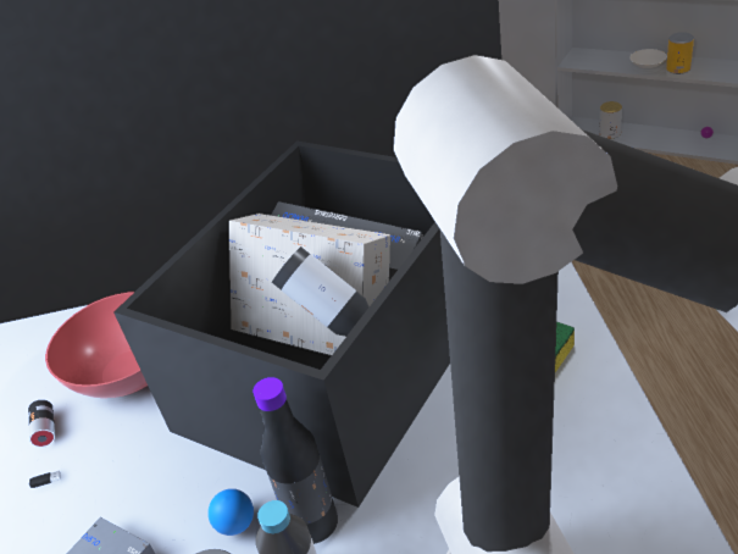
- the bottle at <321, 292> range from camera: 95.7cm.
- the battery at <40, 422> vs the surface at <493, 437> nearer camera: The surface at <493, 437>.
- camera depth of the surface at <399, 83>: 147.8cm.
